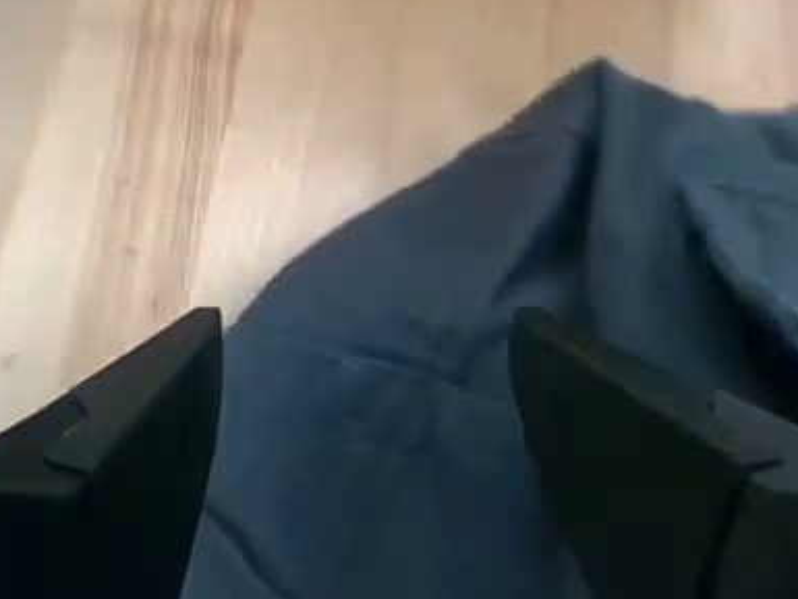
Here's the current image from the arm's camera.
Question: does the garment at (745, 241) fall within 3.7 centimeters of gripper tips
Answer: no

